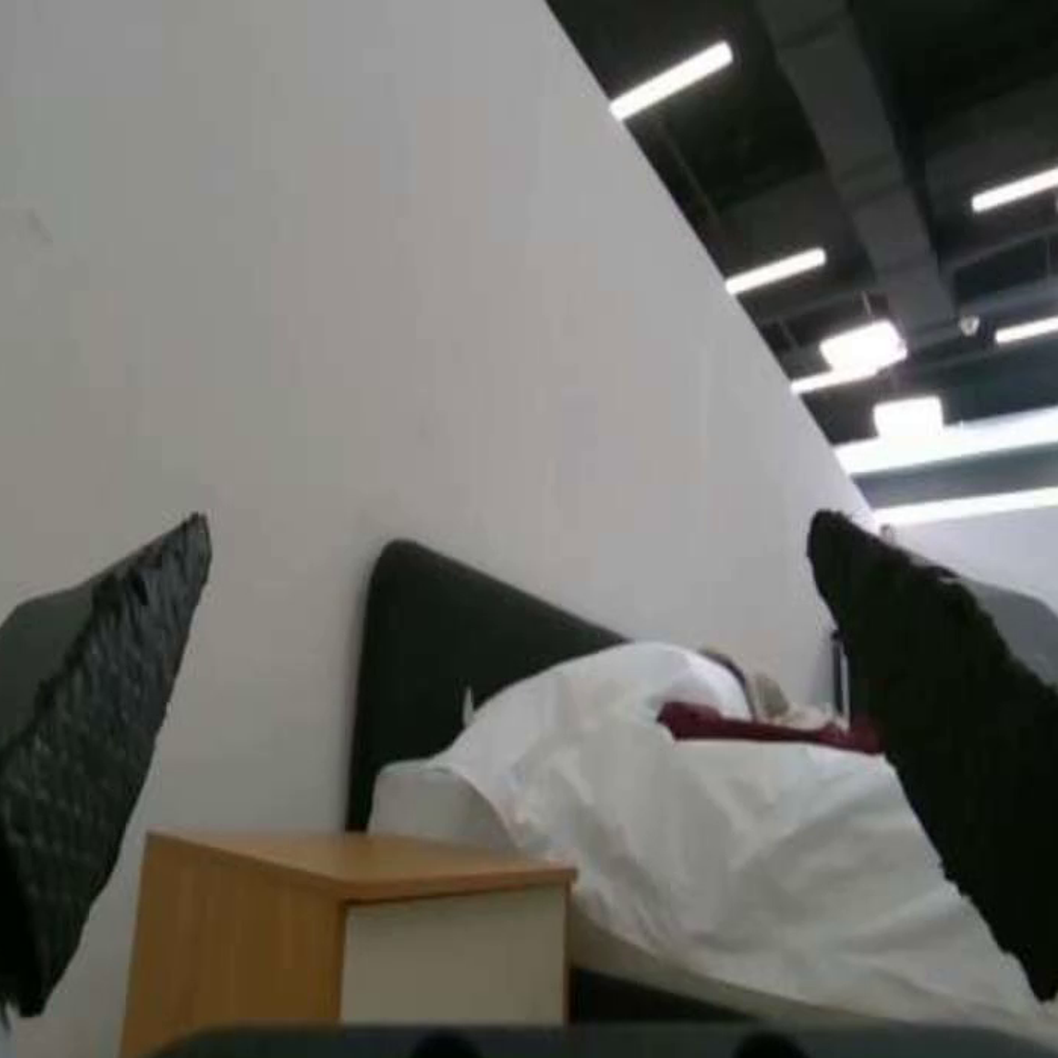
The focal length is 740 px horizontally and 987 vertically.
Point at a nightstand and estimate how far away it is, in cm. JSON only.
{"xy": [339, 925], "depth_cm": 62.8}
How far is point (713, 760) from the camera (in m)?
0.951
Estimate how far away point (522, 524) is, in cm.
173.1
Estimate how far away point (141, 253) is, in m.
1.067
